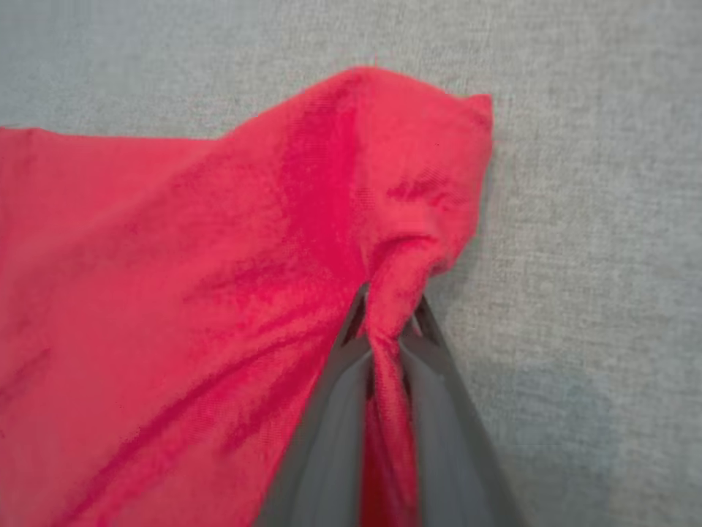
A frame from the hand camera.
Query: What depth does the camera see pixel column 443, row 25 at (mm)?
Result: 133 mm.
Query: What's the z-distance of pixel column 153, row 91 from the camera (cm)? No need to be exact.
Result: 18 cm.
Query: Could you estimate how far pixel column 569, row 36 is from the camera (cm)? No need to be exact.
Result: 12 cm.
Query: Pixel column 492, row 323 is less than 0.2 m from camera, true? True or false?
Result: True.
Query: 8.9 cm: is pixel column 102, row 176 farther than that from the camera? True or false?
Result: True.
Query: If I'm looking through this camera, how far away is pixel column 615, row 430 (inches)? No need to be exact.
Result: 4 in.
